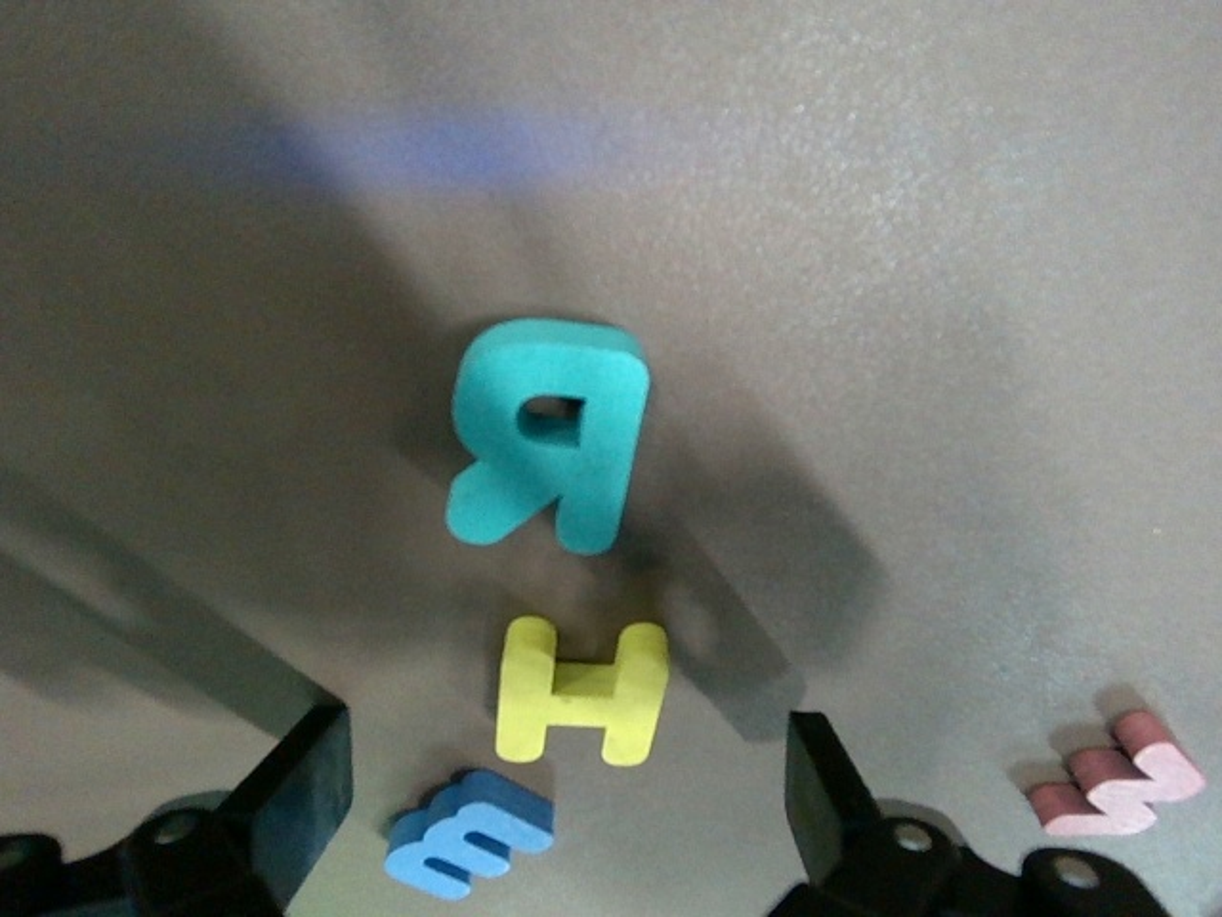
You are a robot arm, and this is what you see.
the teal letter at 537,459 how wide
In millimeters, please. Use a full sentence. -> Side to side, the width of the teal letter at 537,459 is about 25 mm.
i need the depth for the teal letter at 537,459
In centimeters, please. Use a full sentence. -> Measured from the camera, the teal letter at 537,459 is 10.3 cm away.
